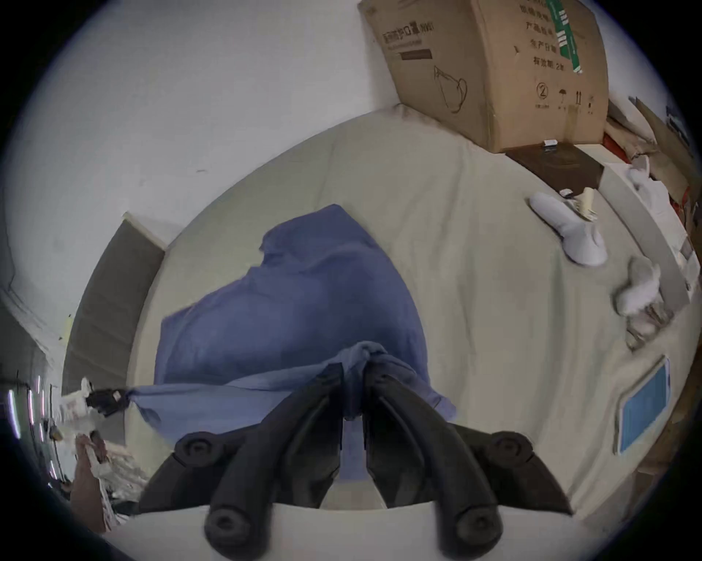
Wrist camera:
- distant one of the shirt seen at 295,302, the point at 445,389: the shirt seen at 295,302
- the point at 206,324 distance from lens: 340 mm
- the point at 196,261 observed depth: 542 mm
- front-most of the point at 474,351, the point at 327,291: the point at 474,351
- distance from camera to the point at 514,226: 214 mm
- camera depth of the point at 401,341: 193 mm
